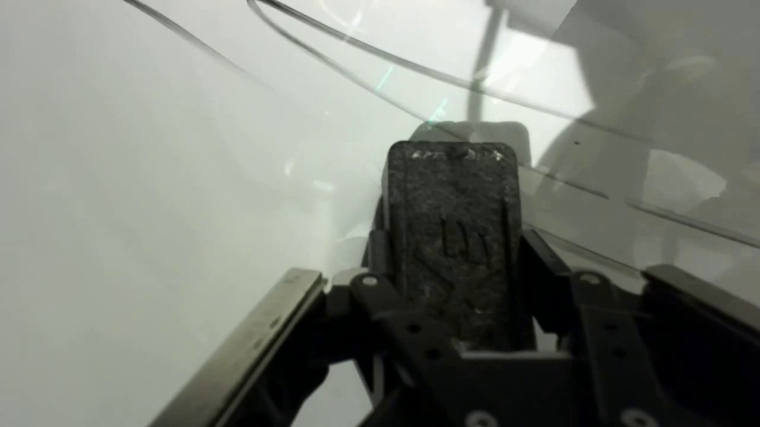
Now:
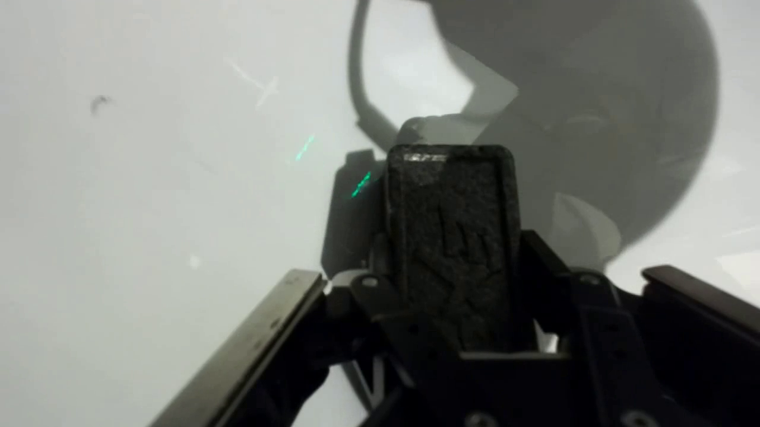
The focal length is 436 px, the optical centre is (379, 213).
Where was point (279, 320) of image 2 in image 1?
on the gripper
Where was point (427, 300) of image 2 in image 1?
moved
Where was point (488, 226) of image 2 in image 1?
moved
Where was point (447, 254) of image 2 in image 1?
moved
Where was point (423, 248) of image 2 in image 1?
moved
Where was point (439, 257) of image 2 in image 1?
moved
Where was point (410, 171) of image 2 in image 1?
moved
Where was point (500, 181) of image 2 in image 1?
moved
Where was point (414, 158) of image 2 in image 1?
moved
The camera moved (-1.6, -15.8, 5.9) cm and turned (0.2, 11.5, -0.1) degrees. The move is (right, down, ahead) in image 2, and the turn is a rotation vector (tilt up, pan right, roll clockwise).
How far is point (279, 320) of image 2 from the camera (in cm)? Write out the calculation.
In image 1: it moves with the camera, so can't triangulate
Depth by eye: about 10.3 cm
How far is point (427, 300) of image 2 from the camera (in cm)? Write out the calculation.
In image 1: it moved, so can't triangulate
Depth by eye: about 14.5 cm
